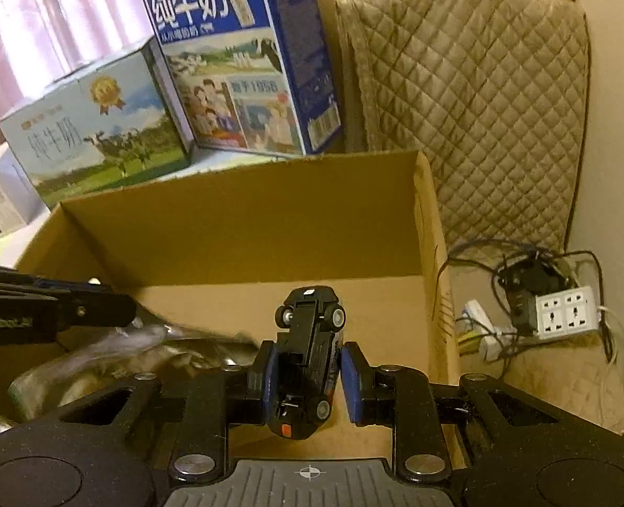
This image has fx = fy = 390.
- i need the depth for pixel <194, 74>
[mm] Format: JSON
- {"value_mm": 494}
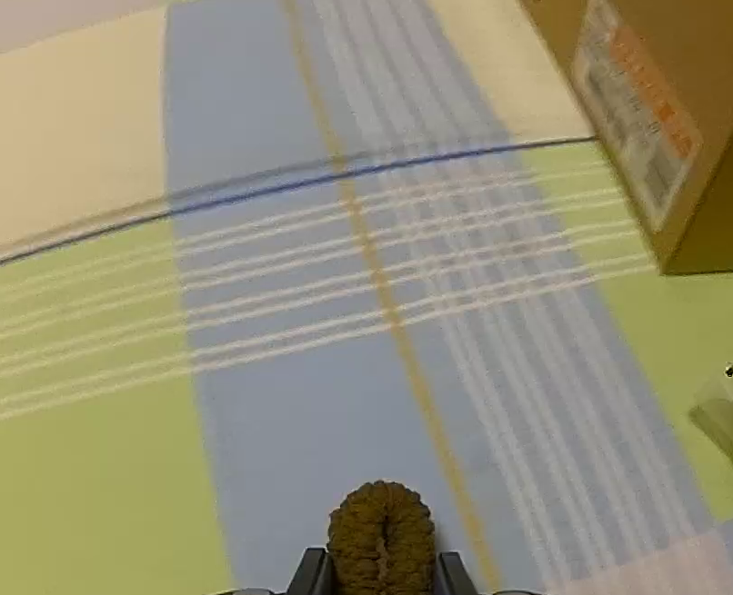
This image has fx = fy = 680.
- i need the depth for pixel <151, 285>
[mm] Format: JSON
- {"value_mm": 240}
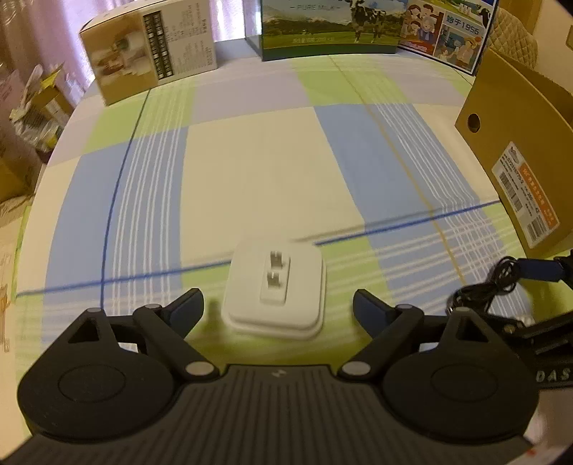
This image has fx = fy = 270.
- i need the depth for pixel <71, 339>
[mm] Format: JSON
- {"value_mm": 63}
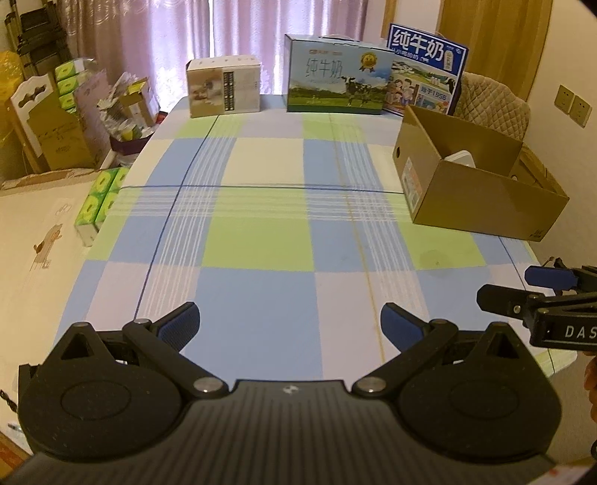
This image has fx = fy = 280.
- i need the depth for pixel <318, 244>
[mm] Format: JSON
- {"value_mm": 387}
